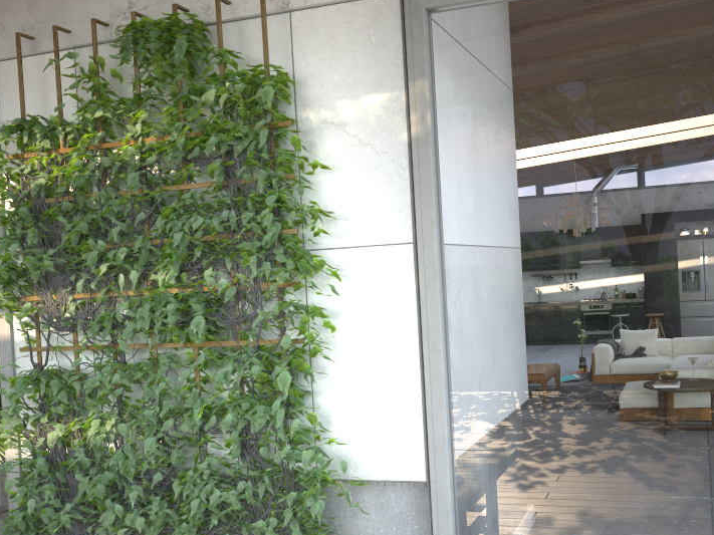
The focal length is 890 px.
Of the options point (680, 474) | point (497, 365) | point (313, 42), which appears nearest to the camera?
point (680, 474)

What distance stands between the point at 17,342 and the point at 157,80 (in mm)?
1415

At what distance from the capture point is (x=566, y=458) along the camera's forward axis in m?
3.29

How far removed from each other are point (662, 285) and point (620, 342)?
0.25 meters

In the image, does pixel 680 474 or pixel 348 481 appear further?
pixel 348 481

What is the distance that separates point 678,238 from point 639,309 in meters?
0.29

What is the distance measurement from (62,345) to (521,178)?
6.84ft

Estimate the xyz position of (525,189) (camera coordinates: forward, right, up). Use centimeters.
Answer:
(333, 63, 29)

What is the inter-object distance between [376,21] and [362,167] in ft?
1.86

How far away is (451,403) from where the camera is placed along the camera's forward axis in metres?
3.44

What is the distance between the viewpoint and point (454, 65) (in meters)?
3.43

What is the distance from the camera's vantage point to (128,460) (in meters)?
3.74

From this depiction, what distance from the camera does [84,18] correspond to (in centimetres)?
397

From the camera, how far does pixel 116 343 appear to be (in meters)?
3.80

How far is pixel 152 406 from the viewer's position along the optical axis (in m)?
3.80

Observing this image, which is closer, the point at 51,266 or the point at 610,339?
the point at 610,339

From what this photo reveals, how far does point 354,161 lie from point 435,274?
0.56 m

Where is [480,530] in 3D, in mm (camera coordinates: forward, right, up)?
(3409, 479, -1020)

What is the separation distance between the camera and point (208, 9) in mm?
3746

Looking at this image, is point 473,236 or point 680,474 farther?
point 473,236

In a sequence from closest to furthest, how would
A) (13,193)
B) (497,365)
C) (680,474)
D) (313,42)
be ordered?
(680,474) < (497,365) < (313,42) < (13,193)

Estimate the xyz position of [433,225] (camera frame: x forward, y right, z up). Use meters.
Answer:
(3.42, 0.29, 0.16)

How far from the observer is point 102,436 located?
3.77m
